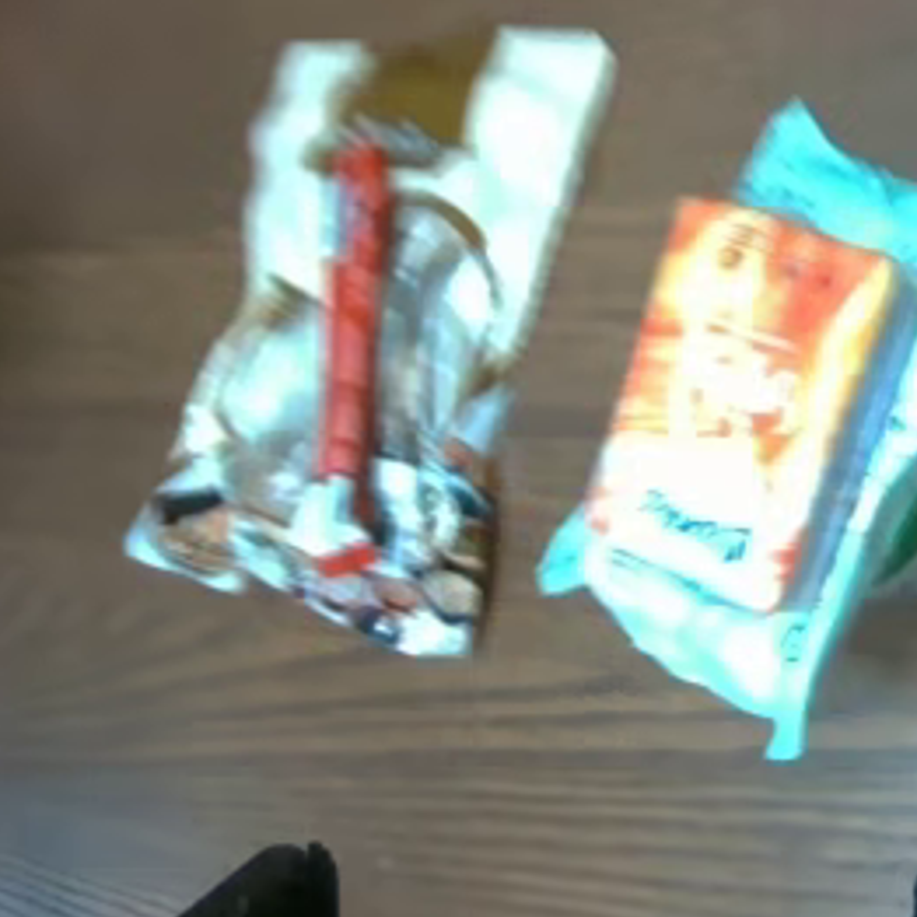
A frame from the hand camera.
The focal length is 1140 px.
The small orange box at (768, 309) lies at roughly 8.9in from the camera.
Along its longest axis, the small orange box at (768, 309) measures 2.9in.
